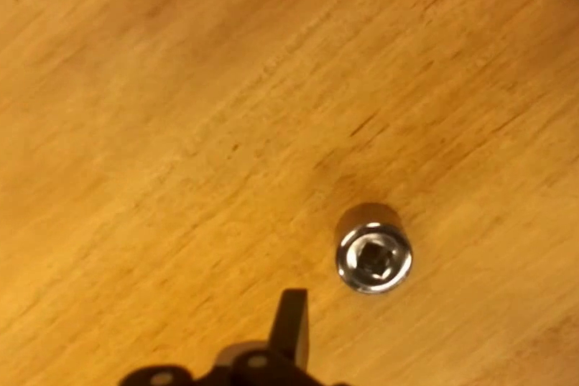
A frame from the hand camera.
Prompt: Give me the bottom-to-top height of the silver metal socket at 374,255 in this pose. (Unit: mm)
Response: approximately 23 millimetres

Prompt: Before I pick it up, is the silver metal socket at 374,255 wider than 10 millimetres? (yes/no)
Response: yes

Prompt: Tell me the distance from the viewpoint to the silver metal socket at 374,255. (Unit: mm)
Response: approximately 182 millimetres

